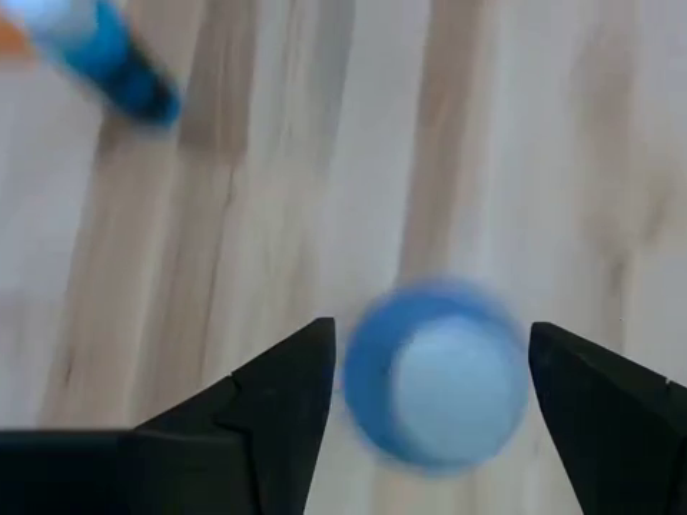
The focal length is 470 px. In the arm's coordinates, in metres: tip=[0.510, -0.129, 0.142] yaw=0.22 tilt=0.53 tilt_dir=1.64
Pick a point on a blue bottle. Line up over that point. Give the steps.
Blue bottle: pixel (432, 374)
Going straight down, the gripper lands at: (435, 338)
Error right in the picture ~ -0.004 m
Error up in the picture ~ -0.007 m
Picture right, in the arm's axes = (cos(yaw), sin(yaw)) = (cos(0.22), sin(0.22)) = (0.976, 0.218)
Picture up, in the arm's axes = (-sin(yaw), cos(yaw)) = (-0.218, 0.976)
Move = error right * picture right + error up * picture up = -0.004 * (0.976, 0.218) + (-0.007) * (-0.218, 0.976) = (-0.002, -0.008) m
New position = tip + move = (0.510, -0.129) + (-0.002, -0.008) = (0.508, -0.137) m
Distance to move = sqrt((-0.002)**2 + (-0.008)**2) = 0.008 m
Already lined up (within 0.02 m)? 0.008 < 0.02, so yes
